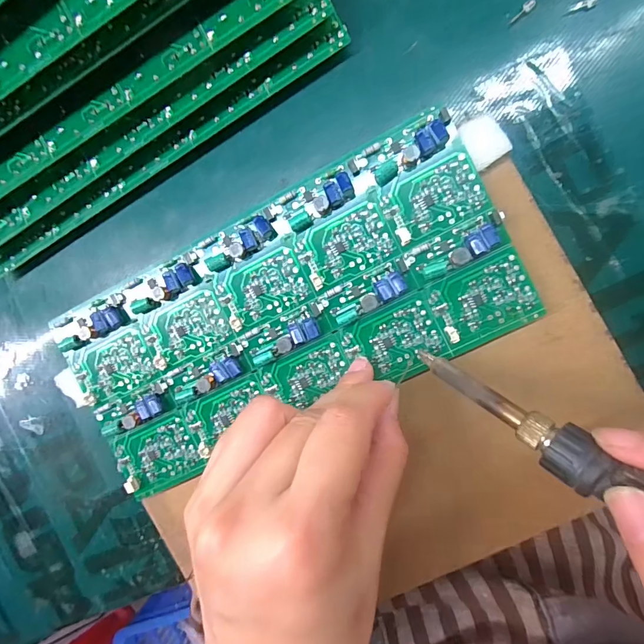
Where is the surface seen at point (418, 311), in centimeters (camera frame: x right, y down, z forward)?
(4.6, -0.5, 17.9)

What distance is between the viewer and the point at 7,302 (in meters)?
0.221

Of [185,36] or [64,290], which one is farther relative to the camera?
[64,290]

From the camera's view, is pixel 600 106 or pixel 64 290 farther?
pixel 64 290

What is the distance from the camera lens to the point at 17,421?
227mm

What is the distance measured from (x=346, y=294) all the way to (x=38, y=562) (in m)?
0.249

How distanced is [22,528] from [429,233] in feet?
0.958

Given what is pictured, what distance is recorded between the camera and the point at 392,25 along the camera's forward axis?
182mm

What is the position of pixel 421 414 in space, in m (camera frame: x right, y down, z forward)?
(0.051, 0.048, 0.194)

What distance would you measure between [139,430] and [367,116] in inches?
7.89

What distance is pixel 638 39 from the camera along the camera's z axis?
170 mm

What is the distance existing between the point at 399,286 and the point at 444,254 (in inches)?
1.05

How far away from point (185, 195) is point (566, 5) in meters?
0.201

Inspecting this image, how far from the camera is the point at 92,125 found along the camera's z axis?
17.5 cm

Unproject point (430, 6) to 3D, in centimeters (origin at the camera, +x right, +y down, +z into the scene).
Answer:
(5.1, -14.9, 17.9)

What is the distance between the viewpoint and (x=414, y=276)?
0.586ft

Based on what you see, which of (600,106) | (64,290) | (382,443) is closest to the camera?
(382,443)

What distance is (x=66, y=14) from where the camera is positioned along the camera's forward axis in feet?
0.490

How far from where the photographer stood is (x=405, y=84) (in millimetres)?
186

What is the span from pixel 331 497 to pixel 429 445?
0.099 m

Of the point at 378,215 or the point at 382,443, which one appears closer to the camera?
the point at 382,443

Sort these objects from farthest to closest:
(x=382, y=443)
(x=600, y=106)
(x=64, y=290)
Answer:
(x=64, y=290)
(x=600, y=106)
(x=382, y=443)

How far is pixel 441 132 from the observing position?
166 mm
